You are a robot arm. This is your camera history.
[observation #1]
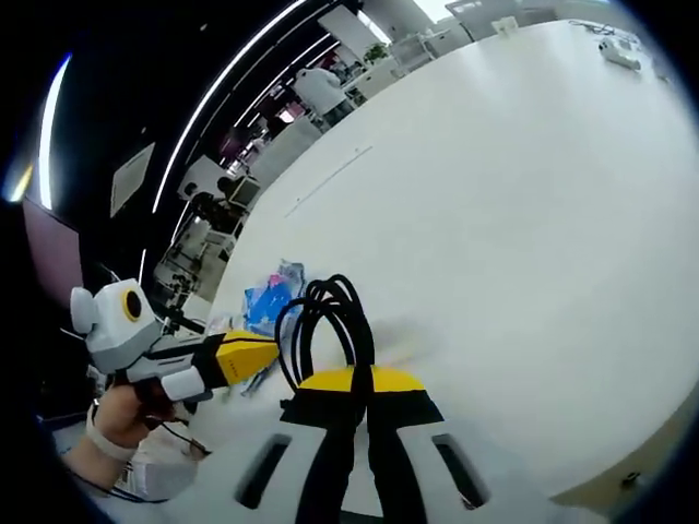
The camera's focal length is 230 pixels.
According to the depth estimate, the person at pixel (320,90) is 79.6 inches from the camera.
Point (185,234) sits 170.0 inches from the camera.
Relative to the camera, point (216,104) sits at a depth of 132.1 inches.
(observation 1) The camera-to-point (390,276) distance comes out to 8.7 inches.
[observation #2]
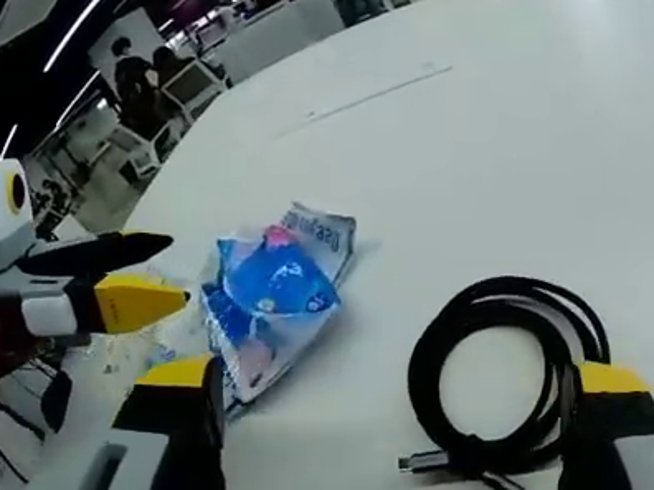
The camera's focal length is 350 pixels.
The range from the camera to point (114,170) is 171.6 inches.
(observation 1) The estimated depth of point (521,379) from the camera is 4.0 inches.
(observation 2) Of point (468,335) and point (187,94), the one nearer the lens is point (468,335).
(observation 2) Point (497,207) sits 9.2 inches from the camera.
